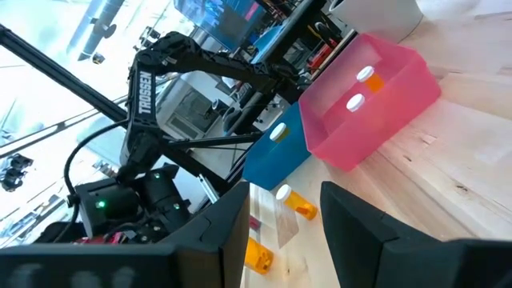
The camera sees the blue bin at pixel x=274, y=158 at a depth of 544 mm.
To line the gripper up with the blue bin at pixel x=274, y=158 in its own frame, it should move 27 mm to the right and 165 mm down.
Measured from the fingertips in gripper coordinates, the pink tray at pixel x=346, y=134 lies 116 mm to the right, 60 mm down and 251 mm forward.
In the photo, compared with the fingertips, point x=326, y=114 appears higher.
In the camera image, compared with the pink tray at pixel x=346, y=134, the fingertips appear lower.
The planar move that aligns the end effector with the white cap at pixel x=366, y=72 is 161 mm to the right and 20 mm up.
